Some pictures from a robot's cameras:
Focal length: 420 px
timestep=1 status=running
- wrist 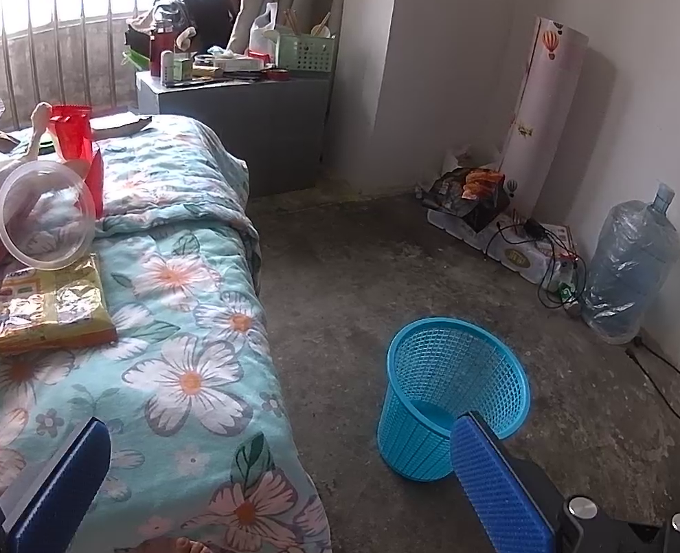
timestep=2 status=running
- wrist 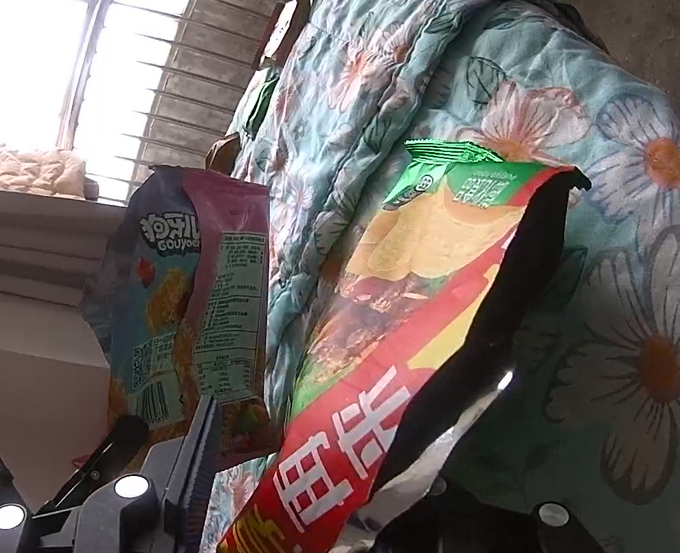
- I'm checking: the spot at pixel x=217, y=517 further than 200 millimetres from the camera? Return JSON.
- {"result": true}
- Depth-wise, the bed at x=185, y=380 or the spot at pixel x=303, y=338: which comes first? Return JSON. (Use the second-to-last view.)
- {"result": "bed at x=185, y=380"}
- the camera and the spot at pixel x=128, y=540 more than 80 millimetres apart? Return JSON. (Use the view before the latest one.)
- {"result": true}
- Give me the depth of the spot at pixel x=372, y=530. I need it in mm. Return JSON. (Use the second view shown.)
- {"result_mm": 76}
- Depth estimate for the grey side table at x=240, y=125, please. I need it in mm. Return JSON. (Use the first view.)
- {"result_mm": 1196}
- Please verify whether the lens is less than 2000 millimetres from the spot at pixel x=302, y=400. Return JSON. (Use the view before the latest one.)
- {"result": true}
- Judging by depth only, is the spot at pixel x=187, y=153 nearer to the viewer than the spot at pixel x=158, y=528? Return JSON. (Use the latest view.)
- {"result": false}
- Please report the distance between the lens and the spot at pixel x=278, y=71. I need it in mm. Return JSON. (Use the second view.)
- {"result_mm": 415}
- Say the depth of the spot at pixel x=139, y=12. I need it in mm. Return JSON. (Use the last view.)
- {"result_mm": 1709}
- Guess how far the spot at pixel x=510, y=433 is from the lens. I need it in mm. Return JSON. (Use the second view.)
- {"result_mm": 128}
